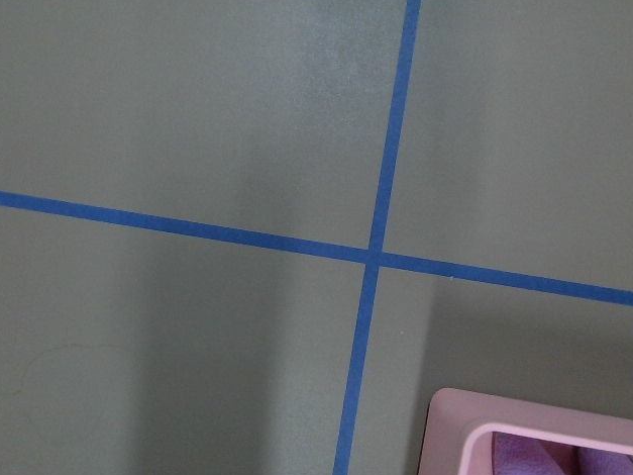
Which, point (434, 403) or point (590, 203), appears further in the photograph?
point (590, 203)

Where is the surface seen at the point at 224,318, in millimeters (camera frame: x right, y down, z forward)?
(-65, 57, 329)

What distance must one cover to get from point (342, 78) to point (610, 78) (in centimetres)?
19.4

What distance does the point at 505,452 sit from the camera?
30.6 centimetres

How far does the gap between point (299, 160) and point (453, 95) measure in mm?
121

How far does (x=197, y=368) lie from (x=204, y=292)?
5.3 centimetres

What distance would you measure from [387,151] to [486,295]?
0.407ft

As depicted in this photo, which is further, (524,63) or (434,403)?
(524,63)

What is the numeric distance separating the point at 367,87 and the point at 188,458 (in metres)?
0.290

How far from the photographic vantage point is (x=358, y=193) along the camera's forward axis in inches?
13.09

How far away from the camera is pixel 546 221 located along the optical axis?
33.1 cm

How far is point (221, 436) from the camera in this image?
0.326 meters

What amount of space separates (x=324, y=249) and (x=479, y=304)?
116 millimetres

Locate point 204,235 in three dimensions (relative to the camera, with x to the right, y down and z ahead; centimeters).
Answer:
(-7.9, -0.1, 33.1)

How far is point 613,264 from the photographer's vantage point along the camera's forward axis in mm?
330

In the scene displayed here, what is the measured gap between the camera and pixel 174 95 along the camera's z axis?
33.6 cm

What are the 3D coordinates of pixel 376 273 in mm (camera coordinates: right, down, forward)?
(42, 25, 330)

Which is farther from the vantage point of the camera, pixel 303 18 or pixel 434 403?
pixel 303 18

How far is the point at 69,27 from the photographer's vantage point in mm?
338

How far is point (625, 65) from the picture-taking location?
13.21 inches

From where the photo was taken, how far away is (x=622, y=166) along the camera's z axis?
1.091 feet
